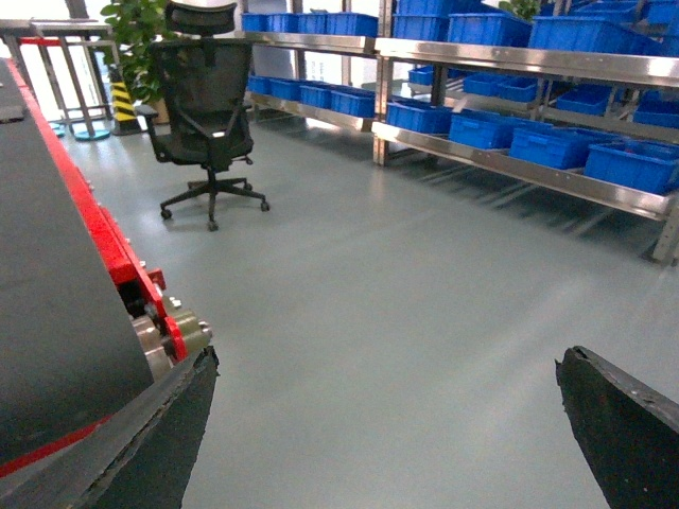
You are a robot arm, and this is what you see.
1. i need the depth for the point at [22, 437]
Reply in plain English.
The point at [22, 437] appears at a camera distance of 382 mm.
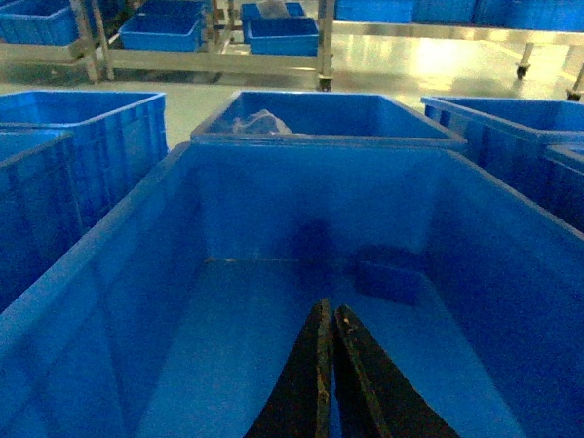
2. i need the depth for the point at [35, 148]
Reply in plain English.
The point at [35, 148] appears at a camera distance of 427 mm.
